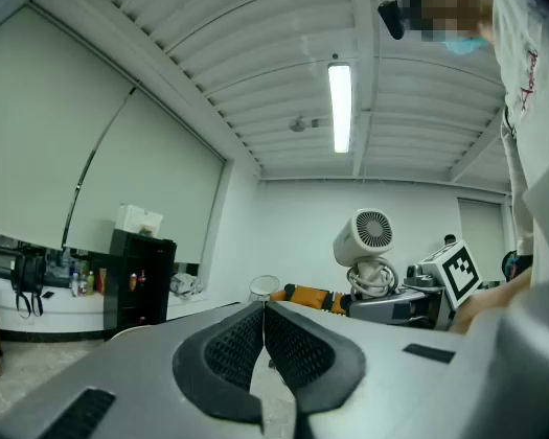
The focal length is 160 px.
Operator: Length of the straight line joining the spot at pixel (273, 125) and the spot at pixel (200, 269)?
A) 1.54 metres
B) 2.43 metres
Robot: B
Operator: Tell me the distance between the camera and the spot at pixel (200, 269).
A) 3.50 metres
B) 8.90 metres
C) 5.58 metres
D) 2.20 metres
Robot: D
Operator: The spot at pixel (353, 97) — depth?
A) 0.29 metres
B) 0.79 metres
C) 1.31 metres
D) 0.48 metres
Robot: C
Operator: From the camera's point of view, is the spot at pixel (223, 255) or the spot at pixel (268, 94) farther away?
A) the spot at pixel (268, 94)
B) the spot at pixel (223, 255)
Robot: B
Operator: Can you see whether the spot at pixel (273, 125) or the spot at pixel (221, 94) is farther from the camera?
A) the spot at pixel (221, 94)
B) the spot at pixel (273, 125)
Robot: B
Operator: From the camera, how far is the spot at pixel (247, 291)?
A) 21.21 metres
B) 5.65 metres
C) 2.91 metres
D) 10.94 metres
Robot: C
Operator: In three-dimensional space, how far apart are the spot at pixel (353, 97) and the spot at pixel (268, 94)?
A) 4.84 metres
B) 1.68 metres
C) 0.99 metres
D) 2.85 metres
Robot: C
